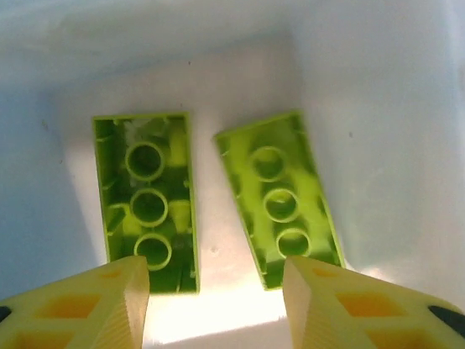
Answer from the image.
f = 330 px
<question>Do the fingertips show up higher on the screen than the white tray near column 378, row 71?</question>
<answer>No.</answer>
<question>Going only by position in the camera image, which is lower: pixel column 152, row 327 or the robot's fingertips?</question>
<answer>In the camera image, pixel column 152, row 327 appears lower than the robot's fingertips.</answer>
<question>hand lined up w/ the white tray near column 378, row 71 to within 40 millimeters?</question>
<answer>No</answer>
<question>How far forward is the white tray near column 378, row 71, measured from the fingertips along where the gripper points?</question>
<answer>Roughly 6.1 centimeters ahead of the tips.</answer>
